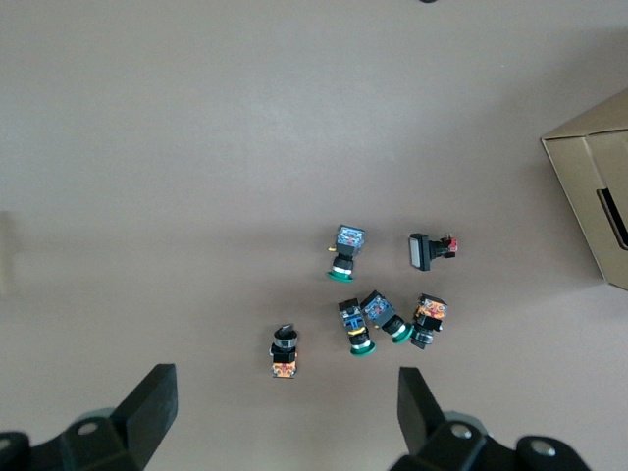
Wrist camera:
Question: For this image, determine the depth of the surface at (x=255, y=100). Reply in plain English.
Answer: Depth: 525 mm.

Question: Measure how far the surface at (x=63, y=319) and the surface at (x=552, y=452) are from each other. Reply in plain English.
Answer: About 663 mm.

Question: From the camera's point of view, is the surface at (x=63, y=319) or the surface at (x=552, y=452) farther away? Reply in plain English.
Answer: Probably the surface at (x=63, y=319).

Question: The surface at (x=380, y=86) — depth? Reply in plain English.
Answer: It's about 523 mm away.

